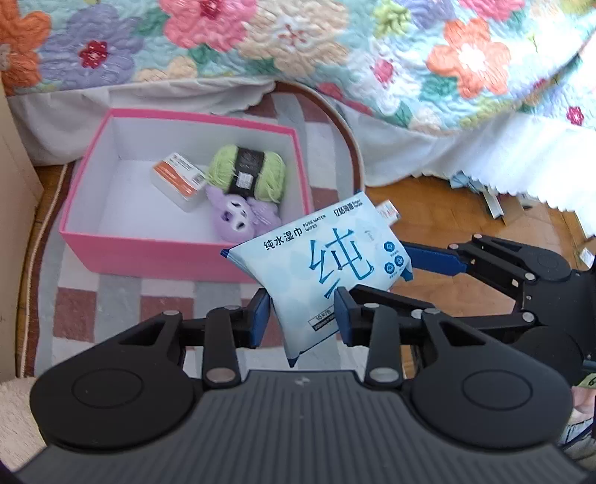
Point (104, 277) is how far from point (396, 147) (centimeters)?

53.7 centimeters

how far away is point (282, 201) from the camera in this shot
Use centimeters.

42.1 centimeters

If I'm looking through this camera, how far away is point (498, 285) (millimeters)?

151 millimeters

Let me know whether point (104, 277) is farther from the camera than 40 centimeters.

Nope

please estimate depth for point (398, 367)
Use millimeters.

62 millimeters

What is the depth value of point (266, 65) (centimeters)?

38.0 centimeters

